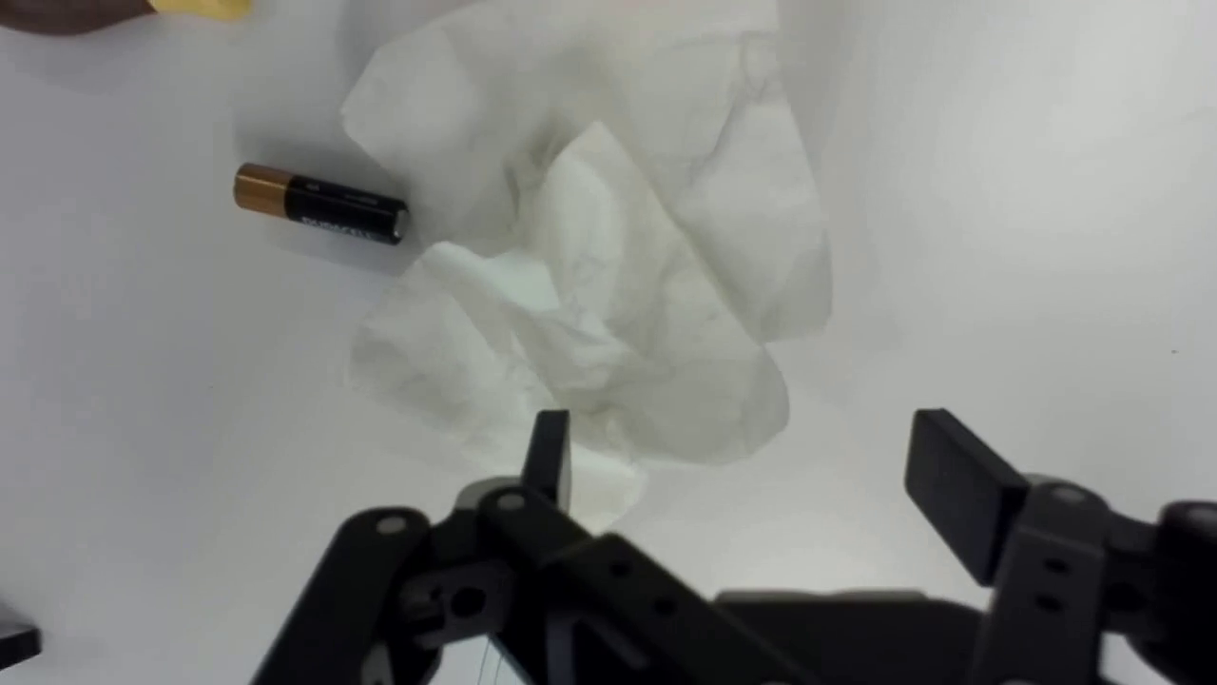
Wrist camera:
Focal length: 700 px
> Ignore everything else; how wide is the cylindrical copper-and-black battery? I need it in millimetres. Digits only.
13
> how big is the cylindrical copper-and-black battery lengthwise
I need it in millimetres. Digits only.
49
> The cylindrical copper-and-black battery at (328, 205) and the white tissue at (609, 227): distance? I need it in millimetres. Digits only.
83
